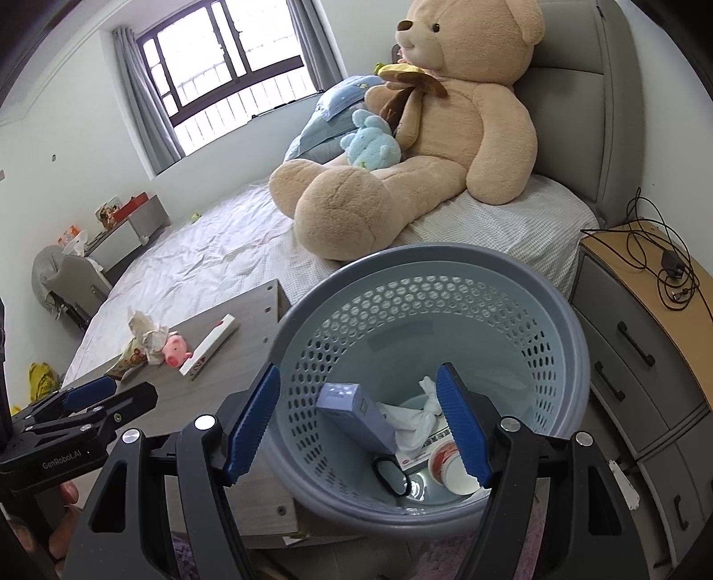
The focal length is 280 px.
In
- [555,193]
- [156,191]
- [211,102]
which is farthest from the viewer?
[211,102]

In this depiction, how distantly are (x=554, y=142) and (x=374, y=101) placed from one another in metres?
0.600

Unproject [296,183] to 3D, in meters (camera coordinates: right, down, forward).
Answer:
(-0.160, -0.316, 0.655)

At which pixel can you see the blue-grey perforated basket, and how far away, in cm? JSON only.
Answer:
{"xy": [428, 277], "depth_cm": 29.7}

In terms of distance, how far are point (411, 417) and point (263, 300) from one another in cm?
25.7

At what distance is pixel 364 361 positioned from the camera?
34.4 cm

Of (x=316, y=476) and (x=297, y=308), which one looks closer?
(x=316, y=476)

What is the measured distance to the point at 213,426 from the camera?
67 mm

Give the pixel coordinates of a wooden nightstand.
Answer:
(646,312)

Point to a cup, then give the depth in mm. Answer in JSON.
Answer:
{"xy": [450, 466], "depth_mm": 253}

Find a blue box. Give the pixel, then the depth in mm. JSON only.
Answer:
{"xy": [357, 417], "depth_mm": 263}

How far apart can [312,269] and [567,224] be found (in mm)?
580

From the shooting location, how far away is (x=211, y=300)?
59.3cm

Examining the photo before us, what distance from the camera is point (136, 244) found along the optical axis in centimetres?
120.7

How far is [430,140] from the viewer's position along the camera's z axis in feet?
2.127

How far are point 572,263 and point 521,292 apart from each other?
16.47 inches

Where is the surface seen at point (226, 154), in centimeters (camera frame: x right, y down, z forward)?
(-84.5, -96.6, 142.5)

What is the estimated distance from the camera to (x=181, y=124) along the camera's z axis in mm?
1667

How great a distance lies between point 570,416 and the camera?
11.5 centimetres

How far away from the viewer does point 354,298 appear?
30.5cm

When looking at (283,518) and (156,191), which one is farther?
(156,191)
